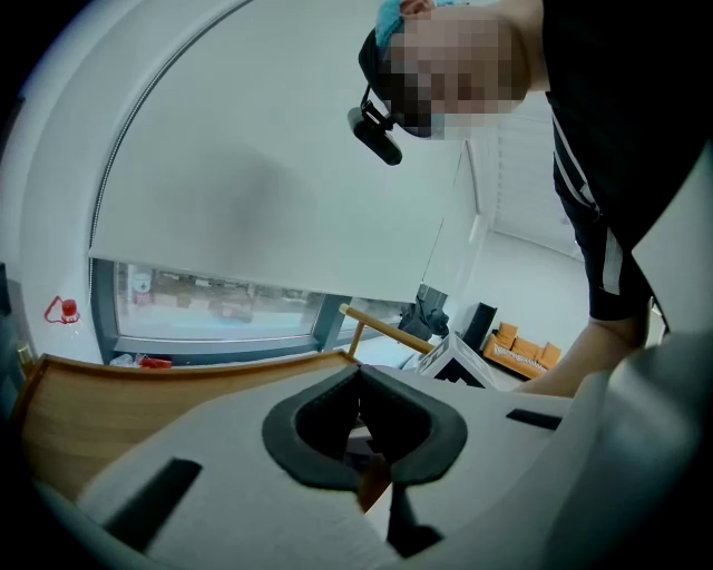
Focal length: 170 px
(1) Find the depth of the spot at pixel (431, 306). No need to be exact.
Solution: 7 feet
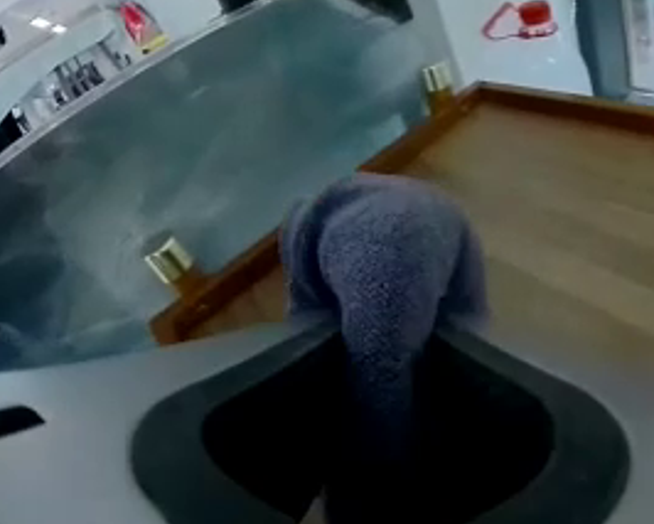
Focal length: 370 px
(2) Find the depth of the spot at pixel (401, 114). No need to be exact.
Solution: 1 foot
